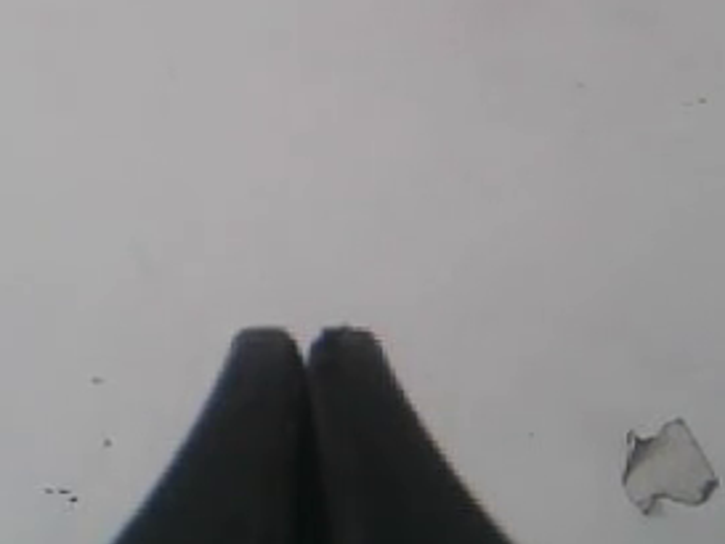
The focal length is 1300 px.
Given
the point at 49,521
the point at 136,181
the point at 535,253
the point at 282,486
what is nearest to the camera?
the point at 282,486

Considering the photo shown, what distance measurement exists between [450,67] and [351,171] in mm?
55

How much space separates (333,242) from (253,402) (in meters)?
0.258

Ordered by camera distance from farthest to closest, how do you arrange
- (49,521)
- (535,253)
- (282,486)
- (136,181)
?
(136,181)
(535,253)
(49,521)
(282,486)

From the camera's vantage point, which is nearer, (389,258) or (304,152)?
(389,258)

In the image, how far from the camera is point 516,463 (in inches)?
12.24

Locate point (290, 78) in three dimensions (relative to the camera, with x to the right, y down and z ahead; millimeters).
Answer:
(-23, -61, 409)

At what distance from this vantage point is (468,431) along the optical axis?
317 millimetres

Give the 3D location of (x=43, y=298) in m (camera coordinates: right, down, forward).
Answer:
(-0.086, 0.007, 0.355)

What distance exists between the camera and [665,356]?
1.075 feet

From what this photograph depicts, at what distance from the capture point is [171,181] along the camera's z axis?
1.252 feet

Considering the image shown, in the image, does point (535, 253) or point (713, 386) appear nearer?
point (713, 386)

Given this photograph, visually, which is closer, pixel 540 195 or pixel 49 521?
pixel 49 521

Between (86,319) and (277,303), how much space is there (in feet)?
0.167

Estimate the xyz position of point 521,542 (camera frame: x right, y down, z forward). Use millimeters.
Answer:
(34, 57, 298)

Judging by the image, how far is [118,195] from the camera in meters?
0.379

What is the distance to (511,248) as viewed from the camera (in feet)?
1.164

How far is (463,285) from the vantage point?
1.137 ft

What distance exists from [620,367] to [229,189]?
0.121 m

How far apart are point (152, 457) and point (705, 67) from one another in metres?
0.202

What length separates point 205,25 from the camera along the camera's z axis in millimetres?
432

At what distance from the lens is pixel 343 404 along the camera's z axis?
0.338ft
